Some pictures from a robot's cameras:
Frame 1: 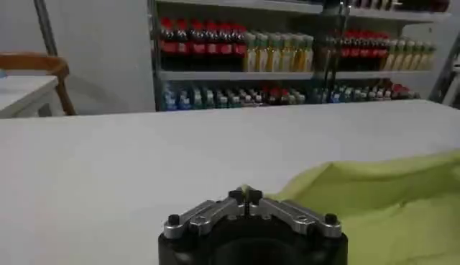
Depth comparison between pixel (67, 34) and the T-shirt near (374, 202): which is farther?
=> pixel (67, 34)
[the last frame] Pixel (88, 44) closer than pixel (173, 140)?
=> No
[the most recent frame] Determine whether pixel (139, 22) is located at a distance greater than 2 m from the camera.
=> No
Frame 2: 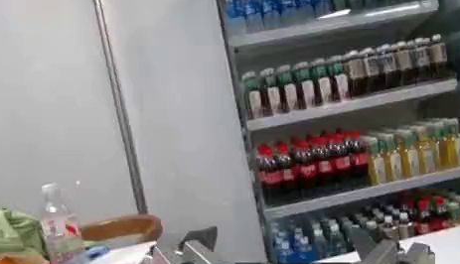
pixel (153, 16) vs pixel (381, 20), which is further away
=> pixel (153, 16)
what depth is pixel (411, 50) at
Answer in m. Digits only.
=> 1.30
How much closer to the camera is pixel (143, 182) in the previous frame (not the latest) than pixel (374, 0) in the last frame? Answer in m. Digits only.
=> 1.02
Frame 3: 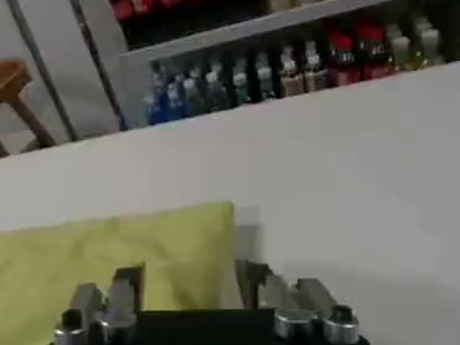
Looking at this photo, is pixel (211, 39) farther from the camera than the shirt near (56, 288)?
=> Yes
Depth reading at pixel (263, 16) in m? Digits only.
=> 1.12
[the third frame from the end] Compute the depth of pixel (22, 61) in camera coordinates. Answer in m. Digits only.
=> 1.29
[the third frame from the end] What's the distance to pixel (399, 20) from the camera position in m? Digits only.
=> 1.84
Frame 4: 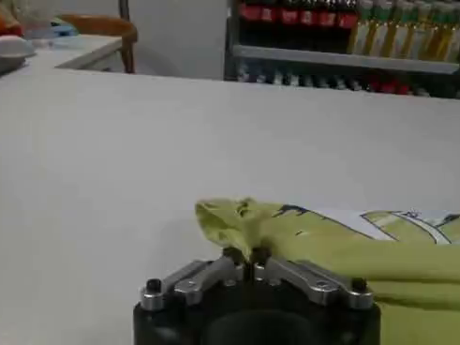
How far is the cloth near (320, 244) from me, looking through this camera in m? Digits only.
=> 0.23
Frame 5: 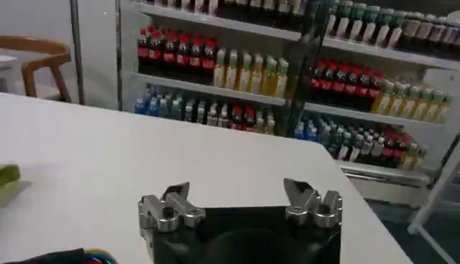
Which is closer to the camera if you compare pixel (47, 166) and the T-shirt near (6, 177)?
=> T-shirt near (6, 177)
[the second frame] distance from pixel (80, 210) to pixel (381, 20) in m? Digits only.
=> 1.82
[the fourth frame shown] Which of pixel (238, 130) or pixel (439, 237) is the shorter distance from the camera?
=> pixel (439, 237)
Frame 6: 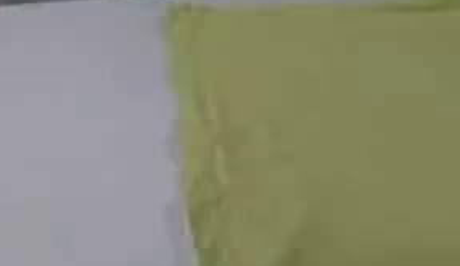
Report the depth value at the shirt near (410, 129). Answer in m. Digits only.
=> 0.36
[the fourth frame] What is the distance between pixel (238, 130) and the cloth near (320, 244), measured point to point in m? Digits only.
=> 0.23
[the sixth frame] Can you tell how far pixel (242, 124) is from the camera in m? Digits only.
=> 0.37
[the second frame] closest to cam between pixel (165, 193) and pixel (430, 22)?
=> pixel (430, 22)
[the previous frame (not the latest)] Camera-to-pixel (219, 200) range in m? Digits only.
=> 0.41
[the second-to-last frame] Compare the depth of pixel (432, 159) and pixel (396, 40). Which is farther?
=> pixel (432, 159)
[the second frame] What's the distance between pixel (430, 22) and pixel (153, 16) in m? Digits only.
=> 1.40
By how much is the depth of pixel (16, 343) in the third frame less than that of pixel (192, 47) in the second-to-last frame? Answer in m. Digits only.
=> 1.05
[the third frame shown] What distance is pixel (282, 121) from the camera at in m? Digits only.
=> 0.44
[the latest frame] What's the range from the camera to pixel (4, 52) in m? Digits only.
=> 0.48
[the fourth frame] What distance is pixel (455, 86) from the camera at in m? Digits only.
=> 1.25
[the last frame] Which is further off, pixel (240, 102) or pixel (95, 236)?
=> pixel (240, 102)
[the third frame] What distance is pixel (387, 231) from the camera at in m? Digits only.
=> 0.28
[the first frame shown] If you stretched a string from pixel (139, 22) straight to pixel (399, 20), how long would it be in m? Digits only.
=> 1.95
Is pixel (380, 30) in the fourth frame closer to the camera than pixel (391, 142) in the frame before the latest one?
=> Yes
